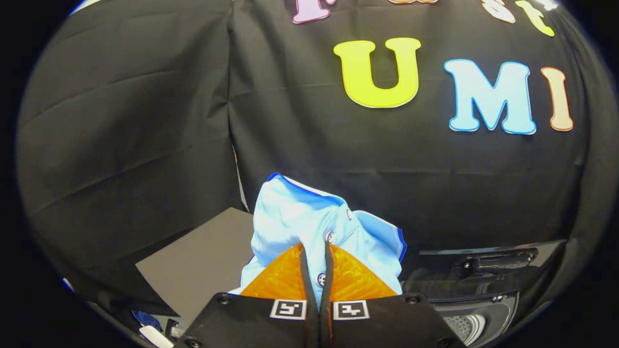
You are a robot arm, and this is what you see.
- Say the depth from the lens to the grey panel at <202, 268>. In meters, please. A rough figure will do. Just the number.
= 0.32
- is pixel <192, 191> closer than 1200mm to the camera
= Yes
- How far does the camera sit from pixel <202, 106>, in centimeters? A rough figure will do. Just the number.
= 73
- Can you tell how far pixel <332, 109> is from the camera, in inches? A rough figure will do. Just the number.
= 29
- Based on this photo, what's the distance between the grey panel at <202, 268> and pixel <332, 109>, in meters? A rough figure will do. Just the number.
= 0.72
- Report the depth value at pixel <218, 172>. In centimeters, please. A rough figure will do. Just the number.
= 88
